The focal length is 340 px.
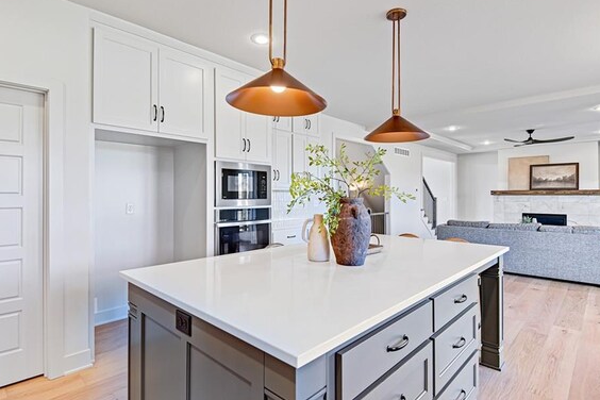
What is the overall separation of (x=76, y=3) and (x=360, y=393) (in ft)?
9.86

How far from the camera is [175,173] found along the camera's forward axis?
12.1 ft

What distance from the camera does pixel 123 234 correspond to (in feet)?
11.5

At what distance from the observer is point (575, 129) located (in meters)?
6.42

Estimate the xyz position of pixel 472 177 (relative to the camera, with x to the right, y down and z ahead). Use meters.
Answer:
(5.08, -0.67, 9.88)

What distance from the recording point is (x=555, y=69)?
11.4 feet

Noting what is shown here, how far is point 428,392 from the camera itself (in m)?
1.43

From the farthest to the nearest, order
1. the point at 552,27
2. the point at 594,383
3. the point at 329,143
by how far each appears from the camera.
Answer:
1. the point at 329,143
2. the point at 552,27
3. the point at 594,383

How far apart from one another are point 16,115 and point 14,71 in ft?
0.90

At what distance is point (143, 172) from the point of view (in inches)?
142

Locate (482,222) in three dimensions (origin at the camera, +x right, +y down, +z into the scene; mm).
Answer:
(2967, 372, 5458)

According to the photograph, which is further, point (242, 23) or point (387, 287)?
point (242, 23)

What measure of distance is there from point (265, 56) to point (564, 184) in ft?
26.7

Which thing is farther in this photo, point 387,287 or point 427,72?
point 427,72

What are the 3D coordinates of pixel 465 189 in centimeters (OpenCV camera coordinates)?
(493, -30, 1002)

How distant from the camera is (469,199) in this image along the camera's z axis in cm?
998

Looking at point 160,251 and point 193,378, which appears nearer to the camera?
point 193,378

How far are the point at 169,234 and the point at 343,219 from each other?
2655mm

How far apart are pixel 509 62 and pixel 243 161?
2839 mm

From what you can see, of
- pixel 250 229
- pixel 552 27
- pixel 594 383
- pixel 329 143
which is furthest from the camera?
pixel 329 143

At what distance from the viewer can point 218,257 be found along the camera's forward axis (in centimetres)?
199

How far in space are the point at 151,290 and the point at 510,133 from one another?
25.0 ft

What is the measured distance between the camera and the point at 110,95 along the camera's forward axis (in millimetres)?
2591
